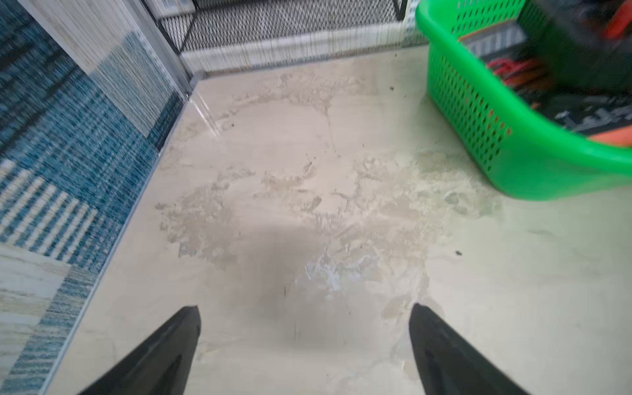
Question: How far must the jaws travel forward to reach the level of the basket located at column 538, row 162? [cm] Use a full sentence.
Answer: For the fingertips to be even with the basket located at column 538, row 162, the arm must advance 9.2 cm.

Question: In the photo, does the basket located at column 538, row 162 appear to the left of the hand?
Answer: no

